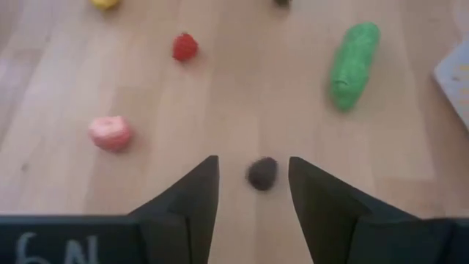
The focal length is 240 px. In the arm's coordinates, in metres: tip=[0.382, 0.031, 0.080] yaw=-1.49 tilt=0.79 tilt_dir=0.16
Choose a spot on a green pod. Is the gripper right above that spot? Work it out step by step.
Green pod: pixel (355, 51)
Where the gripper would land: (254, 199)
Gap right in the picture ≈ 0.089 m
Gap up in the picture ≈ 0.116 m
Picture right, in the arm's axes = (cos(yaw), sin(yaw)) = (cos(-1.49), sin(-1.49)) = (0.081, -0.997)
Picture up, in the arm's axes = (-sin(yaw), cos(yaw)) = (0.997, 0.081)
Move = gap right · picture right + gap up · picture up = 0.089 · (0.081, -0.997) + 0.116 · (0.997, 0.081) = (0.123, -0.079) m
New position = tip + move = (0.382, 0.031) + (0.123, -0.079) = (0.505, -0.048) m
Length of the move = √(0.123² + (-0.079)²) = 0.146 m
Lined up (within 0.02 m)? 0.146 ≥ 0.02, so no
